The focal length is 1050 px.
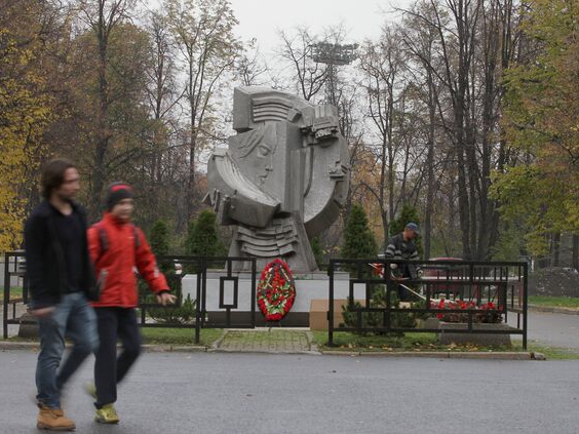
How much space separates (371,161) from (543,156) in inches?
954

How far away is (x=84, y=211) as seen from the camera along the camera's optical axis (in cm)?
782

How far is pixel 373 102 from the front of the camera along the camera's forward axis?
55448 millimetres

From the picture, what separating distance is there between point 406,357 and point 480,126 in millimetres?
32753

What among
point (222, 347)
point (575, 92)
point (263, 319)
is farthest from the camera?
point (575, 92)

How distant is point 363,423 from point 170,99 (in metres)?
45.3

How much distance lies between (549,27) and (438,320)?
78.6ft

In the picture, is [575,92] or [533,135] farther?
[533,135]

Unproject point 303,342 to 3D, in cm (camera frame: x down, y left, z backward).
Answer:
(198, -22, -1669)

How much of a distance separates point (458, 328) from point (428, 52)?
35.5 meters

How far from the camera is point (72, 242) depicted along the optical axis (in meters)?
7.54

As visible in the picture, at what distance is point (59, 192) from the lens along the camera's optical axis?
7.55 m

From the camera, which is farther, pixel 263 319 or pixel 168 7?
pixel 168 7

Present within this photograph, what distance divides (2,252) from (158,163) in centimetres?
1546

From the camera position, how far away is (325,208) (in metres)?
24.0

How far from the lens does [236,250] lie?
24225 millimetres

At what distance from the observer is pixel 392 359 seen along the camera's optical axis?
14.3 meters

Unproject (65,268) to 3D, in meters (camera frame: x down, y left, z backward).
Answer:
(0.36, 1.59, -7.49)

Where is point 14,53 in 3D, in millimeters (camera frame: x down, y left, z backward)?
(-5213, 8771, -33731)

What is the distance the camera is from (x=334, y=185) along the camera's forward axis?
2409 cm

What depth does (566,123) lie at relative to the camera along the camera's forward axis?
31351mm

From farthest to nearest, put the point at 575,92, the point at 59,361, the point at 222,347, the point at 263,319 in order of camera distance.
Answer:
the point at 575,92 > the point at 263,319 > the point at 222,347 > the point at 59,361

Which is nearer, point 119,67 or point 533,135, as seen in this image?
point 533,135
